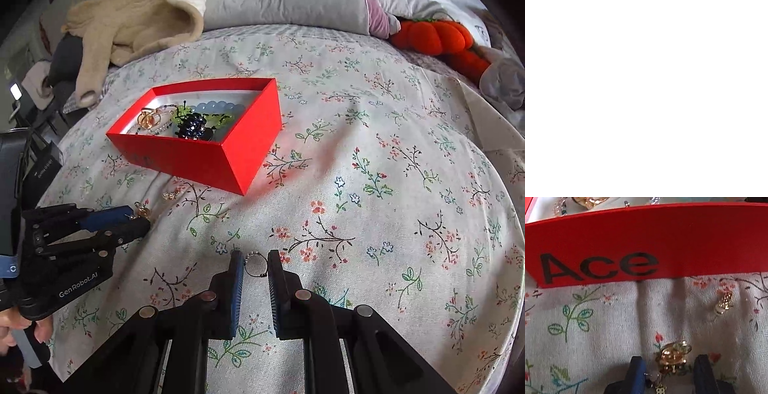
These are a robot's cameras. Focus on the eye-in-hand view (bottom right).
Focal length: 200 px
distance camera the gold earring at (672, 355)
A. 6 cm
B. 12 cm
B
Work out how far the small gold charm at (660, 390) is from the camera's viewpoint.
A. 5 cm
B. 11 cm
B
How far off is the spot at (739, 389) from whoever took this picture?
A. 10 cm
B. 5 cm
A
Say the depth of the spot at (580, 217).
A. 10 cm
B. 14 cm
A
